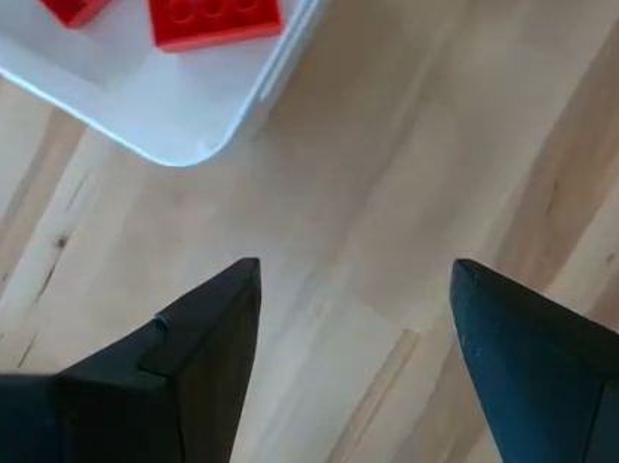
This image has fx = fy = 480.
As seen by the hand camera, should the hand move up or down to line up on the red block at pixel 215,5?

up

Does the end effector need a leftward or rightward shift to align with the red block at pixel 215,5?

left

What's the remaining forward stroke to the red block at pixel 215,5?

159 millimetres

